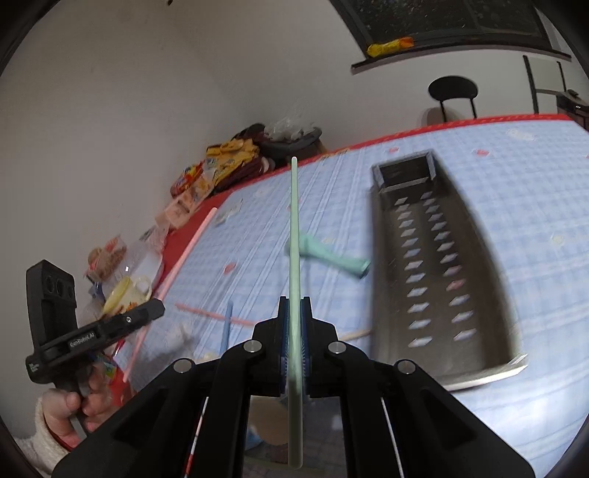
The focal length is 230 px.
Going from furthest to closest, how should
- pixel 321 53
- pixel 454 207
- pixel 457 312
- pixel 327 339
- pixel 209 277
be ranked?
1. pixel 321 53
2. pixel 209 277
3. pixel 454 207
4. pixel 457 312
5. pixel 327 339

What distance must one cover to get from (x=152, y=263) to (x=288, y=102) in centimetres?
110.5

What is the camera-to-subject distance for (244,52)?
3.046 ft

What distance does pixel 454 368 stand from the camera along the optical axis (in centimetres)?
11.2

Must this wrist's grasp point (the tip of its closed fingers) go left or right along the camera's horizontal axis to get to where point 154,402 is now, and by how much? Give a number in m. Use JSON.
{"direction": "left", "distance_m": 0.046}

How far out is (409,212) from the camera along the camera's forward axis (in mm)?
250

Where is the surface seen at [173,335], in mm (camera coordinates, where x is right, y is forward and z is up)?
(-192, 307, -145)

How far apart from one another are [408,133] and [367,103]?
0.753m

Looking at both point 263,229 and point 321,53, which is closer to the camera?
point 263,229

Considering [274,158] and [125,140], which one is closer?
[125,140]

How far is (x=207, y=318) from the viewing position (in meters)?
0.298

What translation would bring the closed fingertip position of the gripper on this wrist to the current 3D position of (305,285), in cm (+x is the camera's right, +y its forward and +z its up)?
(1.3, 12.6, -1.0)

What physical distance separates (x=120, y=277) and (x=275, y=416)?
0.466 m

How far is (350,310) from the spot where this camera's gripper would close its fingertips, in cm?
9.3

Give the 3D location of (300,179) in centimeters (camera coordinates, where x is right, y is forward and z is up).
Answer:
(1.7, 49.5, 14.7)

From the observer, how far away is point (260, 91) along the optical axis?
1096 millimetres

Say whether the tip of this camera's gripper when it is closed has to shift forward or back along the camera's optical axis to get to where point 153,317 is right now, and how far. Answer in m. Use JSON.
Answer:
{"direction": "forward", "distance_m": 0.053}

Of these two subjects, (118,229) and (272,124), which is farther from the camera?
(272,124)

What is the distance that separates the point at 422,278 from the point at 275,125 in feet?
3.563

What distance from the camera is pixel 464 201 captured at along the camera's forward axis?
16.4 centimetres

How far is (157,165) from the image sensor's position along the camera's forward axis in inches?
31.85

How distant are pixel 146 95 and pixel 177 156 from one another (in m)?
0.382

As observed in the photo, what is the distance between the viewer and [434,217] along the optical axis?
0.733ft

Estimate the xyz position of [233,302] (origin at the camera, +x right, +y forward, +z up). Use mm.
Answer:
(-81, 297, -79)

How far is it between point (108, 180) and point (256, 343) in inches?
36.13

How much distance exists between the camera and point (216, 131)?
1.094 m

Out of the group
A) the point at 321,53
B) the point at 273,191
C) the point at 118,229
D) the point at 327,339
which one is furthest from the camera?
the point at 321,53
